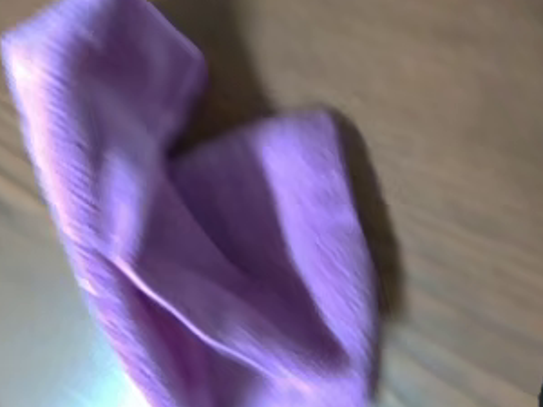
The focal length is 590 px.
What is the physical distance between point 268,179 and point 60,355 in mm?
162

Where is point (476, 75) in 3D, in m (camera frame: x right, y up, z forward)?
(0.096, 0.060, 0.274)

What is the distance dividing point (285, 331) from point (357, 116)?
11.0 centimetres

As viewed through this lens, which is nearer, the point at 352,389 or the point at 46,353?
the point at 352,389

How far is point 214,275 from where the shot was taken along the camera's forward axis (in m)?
0.264

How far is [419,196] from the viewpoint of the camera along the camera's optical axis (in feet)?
0.921

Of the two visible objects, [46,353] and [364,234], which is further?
[46,353]

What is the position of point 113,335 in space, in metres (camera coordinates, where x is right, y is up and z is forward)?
(-0.064, -0.053, 0.239)

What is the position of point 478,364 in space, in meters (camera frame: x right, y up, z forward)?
(0.094, -0.073, 0.272)

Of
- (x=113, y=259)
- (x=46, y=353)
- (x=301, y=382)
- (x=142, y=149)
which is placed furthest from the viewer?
(x=46, y=353)

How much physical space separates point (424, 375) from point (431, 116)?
0.122 m

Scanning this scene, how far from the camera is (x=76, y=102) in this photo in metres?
0.230

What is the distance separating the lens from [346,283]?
0.280m

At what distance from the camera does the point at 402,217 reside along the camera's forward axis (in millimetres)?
283

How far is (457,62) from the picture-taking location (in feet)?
0.906

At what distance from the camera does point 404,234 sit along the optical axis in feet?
0.926

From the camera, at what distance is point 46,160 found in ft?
0.754

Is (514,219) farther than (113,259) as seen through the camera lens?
Yes

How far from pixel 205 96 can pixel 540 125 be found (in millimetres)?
166

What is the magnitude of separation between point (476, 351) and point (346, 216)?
8.5 cm

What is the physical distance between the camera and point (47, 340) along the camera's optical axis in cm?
34.1

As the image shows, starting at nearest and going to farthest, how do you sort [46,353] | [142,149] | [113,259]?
[113,259] < [142,149] < [46,353]

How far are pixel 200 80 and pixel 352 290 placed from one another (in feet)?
0.436
